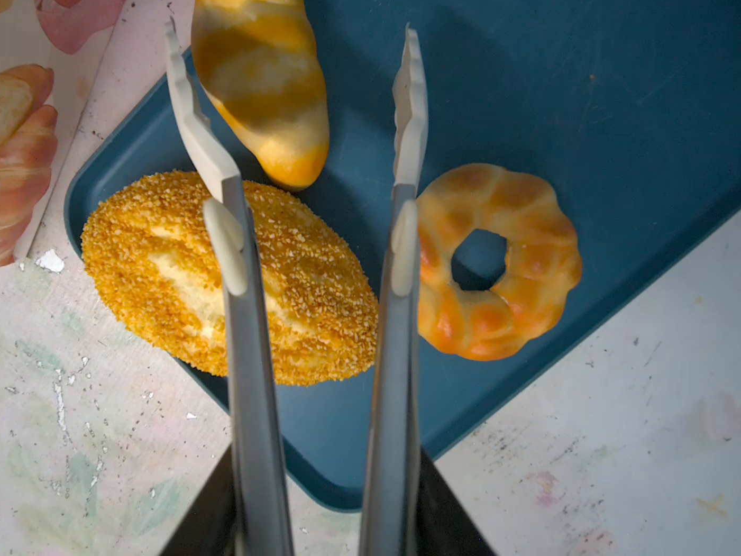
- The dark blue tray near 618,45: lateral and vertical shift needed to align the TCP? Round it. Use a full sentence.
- To line the gripper up with the dark blue tray near 618,45, it should move 17 cm right and 10 cm up.
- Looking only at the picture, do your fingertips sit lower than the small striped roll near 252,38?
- Yes.
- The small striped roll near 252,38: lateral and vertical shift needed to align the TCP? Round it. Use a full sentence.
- To line the gripper up with the small striped roll near 252,38, it should move 3 cm left and 10 cm up.
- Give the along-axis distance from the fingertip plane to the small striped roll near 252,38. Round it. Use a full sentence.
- Ignoring sideways offset, the small striped roll near 252,38 is ahead of the fingertips along the approach axis by 12 cm.
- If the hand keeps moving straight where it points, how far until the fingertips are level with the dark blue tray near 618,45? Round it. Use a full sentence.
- Looking down the gripper's axis, the fingertips are behind the dark blue tray near 618,45 by 17 cm.
